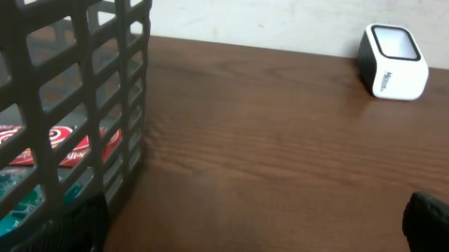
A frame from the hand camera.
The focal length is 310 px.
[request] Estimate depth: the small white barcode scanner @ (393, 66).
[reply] 47.1 cm or so.
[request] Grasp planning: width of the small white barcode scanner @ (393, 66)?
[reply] I'd estimate 11.8 cm.
